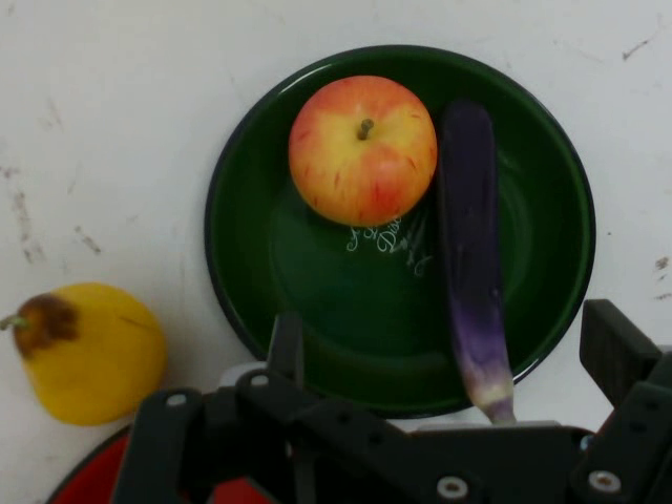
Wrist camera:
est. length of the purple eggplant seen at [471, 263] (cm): 17.9
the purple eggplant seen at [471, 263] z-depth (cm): 33.9
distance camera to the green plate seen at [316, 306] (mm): 382
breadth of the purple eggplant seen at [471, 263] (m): 0.029
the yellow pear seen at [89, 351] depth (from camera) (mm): 310
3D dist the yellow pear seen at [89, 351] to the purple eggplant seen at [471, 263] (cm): 19.8
